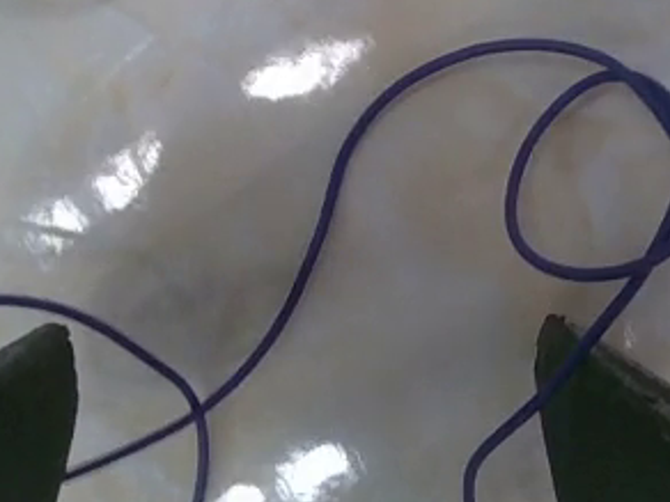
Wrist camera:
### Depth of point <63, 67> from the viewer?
5.8in

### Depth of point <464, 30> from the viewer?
5.5in

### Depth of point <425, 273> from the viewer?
5.9in

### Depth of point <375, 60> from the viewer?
5.6in

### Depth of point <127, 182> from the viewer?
5.9in

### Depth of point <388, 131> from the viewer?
5.7in

